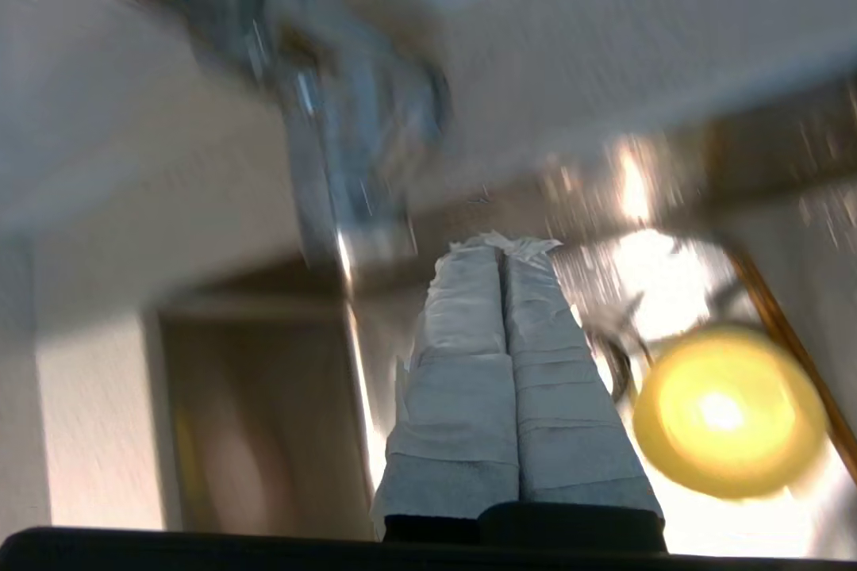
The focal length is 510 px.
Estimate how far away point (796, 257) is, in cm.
36.1
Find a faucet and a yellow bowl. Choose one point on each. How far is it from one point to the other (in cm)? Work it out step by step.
Faucet: pixel (357, 92), depth ≈ 20.5 cm
Yellow bowl: pixel (731, 421), depth ≈ 37.6 cm
Difference across the image ≈ 30.4 cm
Depth difference = 37.6 - 20.5 = 17.1 cm
Distance = √(difference across the image² + depth difference²) = √(30.4² + 17.1²) = 34.9 cm
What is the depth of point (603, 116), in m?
0.23
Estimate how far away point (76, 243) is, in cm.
42.6
